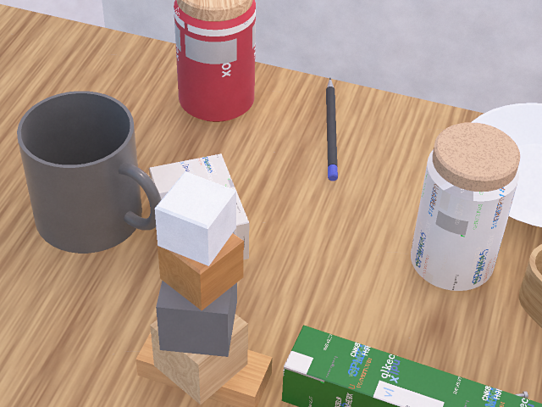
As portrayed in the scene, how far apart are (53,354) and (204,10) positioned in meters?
0.31

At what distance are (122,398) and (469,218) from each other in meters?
0.29

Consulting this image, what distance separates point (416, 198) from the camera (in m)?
0.89

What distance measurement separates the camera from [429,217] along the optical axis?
0.77 m

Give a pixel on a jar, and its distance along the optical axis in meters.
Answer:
(465, 205), 0.741 meters

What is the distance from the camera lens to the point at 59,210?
0.80m

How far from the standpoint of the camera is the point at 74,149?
0.87 metres

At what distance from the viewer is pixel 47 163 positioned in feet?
2.52

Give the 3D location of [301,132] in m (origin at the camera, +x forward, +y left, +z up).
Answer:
(0.945, -0.028, 0.066)

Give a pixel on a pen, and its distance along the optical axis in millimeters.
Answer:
[331,132], 933 millimeters

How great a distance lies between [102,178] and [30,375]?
0.16 metres

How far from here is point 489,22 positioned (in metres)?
1.25

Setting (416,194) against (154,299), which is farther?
(416,194)

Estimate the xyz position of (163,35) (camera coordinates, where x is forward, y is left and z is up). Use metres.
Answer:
(1.439, 0.152, 0.239)

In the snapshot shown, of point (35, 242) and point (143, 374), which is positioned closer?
point (143, 374)

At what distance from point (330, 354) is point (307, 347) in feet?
0.06

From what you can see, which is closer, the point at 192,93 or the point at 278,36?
the point at 192,93

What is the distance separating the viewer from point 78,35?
104.2 cm

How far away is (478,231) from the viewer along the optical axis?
2.493ft
